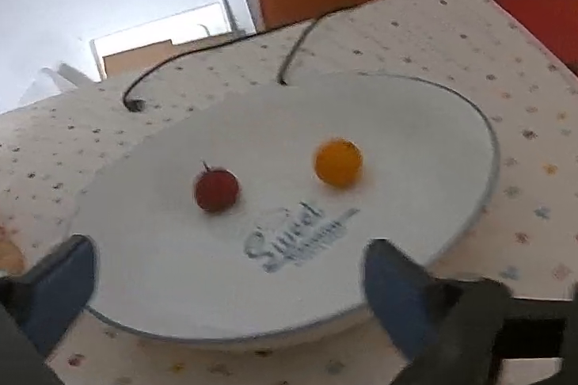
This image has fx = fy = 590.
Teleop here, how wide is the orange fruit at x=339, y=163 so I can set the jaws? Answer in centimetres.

2.5 centimetres

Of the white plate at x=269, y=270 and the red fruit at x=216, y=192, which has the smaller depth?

The white plate

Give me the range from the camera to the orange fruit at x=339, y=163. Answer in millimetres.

296 millimetres

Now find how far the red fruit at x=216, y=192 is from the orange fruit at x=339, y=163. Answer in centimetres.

6.8 centimetres

